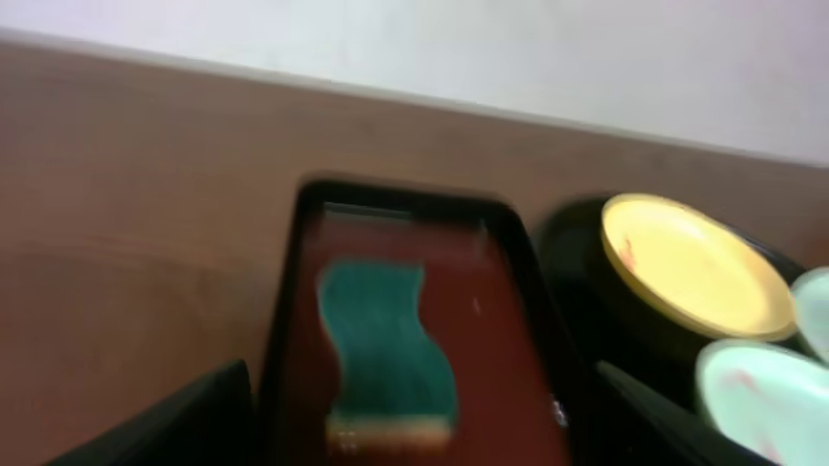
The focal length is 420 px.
(1) Relative to the yellow plate at (687,264), is the green sponge closer to or farther from the camera? Answer in JSON.
Solution: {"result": "closer"}
(2) To end up at the yellow plate at (687,264), should the green sponge be nudged left or right? Answer in JSON.
Solution: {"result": "right"}
(3) With the yellow plate at (687,264) as the fixed target, is the green sponge moved down or up in the image? Answer in JSON.
Solution: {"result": "up"}
